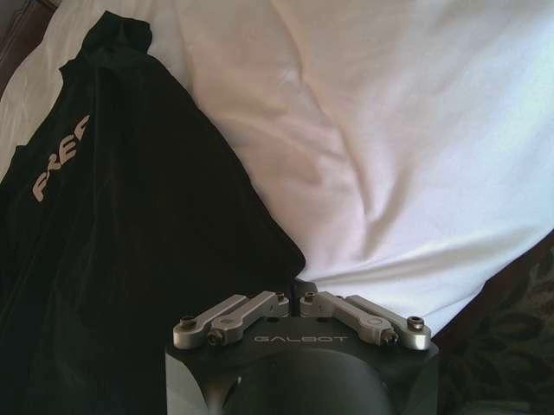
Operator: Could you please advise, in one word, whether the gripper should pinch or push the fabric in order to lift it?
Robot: Pinch
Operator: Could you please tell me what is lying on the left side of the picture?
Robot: A black garment with lettering
Operator: I need the actual distance from the spot at [247, 281] to the clothes seen at [131, 225], not the on-screen one. Report lengths in cm.
Robot: 13.2 centimeters.
Operator: Depth reading at the clothes seen at [131, 225] (cm)?
Robot: 30.2 centimeters.
Operator: Distance of the spot at [159, 323] from the lens (cm)?
Robot: 25.7 centimeters.
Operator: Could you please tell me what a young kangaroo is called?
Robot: A joey
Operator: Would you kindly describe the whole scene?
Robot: A dark garment with pale lettering is spread over a rumpled white sheet or cover. A robot gripper with metal fingers is at the bottom of the view, right by the garment's edge. A dark patterned surface shows in the lower right corner.
Operator: What's the distance from my viewpoint to the spot at [480, 107] (cm)?
Robot: 18.1 centimeters.
